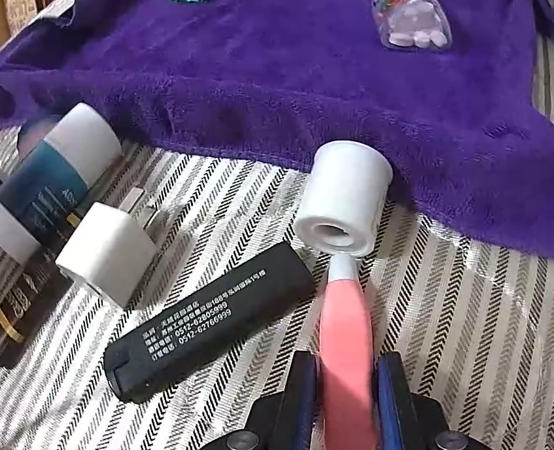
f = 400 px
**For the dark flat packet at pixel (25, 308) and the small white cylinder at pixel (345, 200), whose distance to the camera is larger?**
The dark flat packet

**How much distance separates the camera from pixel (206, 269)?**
Approx. 5.8 inches

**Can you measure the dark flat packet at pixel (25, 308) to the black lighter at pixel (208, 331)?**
Approx. 3.4 inches

